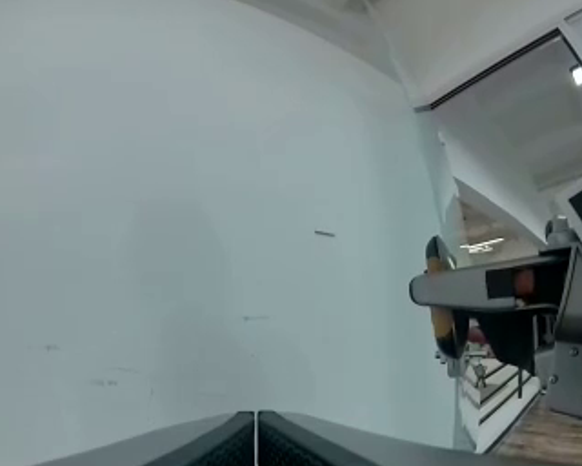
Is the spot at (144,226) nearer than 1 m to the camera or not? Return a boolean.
True
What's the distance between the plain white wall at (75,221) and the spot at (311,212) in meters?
I'd say 0.69 m.
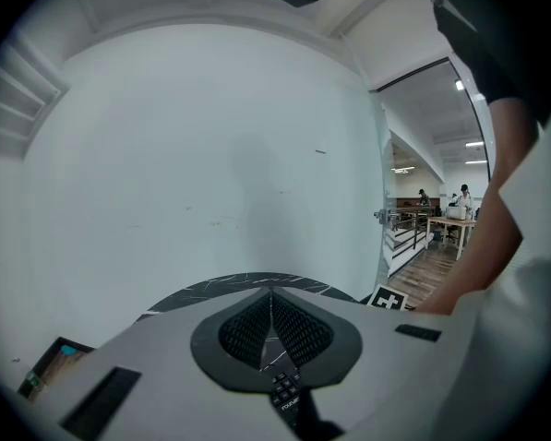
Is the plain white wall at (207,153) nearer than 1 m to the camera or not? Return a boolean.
True
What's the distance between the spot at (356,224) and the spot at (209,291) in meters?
I'd say 1.09 m.
